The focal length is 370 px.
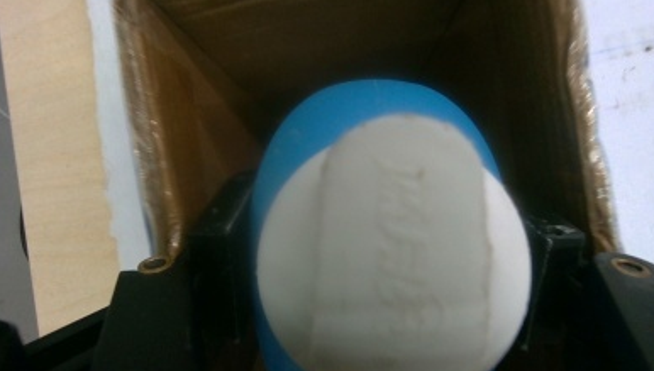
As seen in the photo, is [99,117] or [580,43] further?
[99,117]

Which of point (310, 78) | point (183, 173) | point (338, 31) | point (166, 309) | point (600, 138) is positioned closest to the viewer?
point (166, 309)

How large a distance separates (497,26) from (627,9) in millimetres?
204

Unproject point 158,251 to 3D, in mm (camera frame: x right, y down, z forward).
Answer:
(-34, 13, 74)

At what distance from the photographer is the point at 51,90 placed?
28.0 cm

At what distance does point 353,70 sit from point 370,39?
0.025 m

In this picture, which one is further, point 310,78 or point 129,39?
point 310,78

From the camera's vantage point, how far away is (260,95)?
0.169m

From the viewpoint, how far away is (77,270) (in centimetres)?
27.1

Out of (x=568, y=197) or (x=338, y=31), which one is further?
(x=338, y=31)

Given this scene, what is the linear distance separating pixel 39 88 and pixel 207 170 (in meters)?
0.273

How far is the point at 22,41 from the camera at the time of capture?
11.20 inches

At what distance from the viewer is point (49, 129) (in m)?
0.279

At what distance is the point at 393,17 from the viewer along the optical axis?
123 mm

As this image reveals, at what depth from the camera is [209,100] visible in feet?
0.410

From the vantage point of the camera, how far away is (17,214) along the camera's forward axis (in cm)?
98.0

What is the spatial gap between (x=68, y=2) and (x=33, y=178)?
0.137m

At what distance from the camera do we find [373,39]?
136 millimetres

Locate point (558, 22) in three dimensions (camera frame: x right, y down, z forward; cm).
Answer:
(5.0, -3.5, 7.8)

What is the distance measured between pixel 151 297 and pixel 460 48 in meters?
0.125

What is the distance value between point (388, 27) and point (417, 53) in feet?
0.088

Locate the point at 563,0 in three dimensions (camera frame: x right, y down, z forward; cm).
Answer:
(5.0, -3.9, 7.7)

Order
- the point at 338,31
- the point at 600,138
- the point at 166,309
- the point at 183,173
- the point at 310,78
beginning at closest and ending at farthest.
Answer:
the point at 166,309 → the point at 183,173 → the point at 338,31 → the point at 310,78 → the point at 600,138
